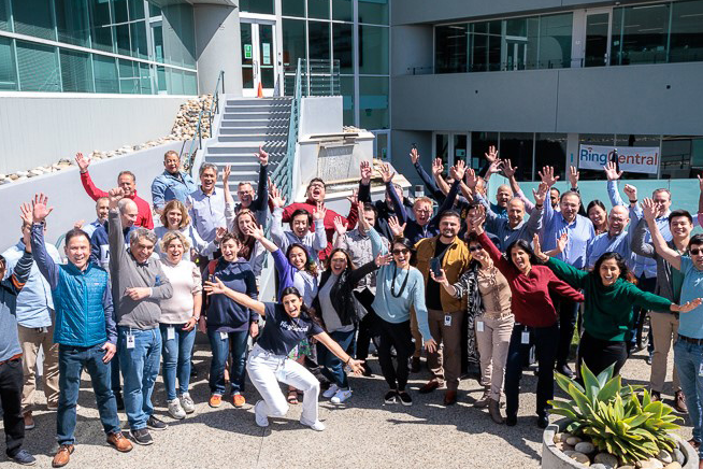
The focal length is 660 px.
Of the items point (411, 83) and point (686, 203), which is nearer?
point (686, 203)

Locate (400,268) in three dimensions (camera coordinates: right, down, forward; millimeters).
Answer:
(471, 329, 6397)

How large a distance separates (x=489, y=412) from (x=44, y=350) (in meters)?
4.23

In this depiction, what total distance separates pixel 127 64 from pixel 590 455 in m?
12.4

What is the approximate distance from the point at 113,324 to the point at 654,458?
168 inches

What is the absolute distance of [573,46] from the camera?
73.3ft

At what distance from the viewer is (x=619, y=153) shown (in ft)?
70.3

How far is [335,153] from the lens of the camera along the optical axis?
57.4 feet

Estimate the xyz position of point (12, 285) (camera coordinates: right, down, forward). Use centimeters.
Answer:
(-265, 40, 511)

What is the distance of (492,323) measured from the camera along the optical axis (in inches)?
241

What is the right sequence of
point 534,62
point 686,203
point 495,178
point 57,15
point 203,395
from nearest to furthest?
point 203,395
point 57,15
point 686,203
point 495,178
point 534,62

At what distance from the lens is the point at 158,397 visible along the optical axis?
6703 mm

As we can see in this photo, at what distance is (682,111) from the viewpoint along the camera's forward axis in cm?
1971

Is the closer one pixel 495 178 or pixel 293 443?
pixel 293 443

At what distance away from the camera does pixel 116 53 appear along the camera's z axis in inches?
523

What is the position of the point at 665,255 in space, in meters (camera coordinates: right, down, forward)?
(2.61, 0.18, 5.53)

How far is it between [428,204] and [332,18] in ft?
61.7

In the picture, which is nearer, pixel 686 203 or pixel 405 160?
pixel 686 203

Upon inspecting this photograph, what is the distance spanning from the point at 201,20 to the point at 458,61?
10113 mm

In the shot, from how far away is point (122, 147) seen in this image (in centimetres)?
1278

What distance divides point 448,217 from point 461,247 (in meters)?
0.33

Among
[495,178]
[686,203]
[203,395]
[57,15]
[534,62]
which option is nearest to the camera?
[203,395]

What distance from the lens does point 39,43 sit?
32.8 ft
